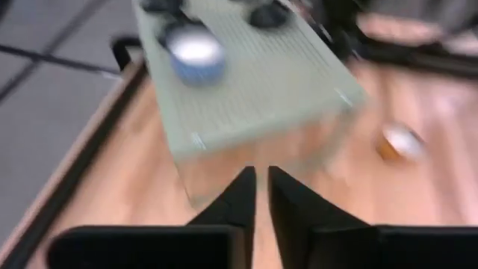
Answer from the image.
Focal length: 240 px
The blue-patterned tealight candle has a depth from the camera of 0.270 m.
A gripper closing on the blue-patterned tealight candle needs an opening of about 0.063 m.
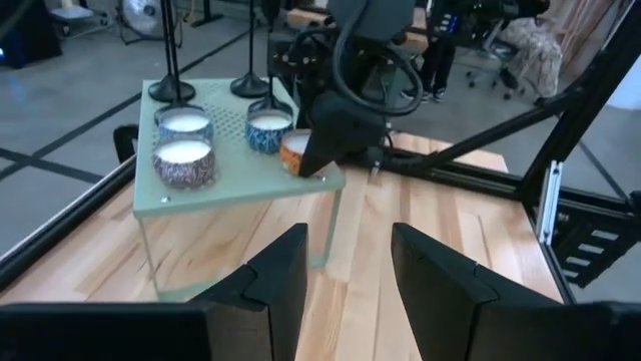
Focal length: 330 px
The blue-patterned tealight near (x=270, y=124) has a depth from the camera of 0.405 m.
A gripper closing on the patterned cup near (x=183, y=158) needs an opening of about 0.060 m.
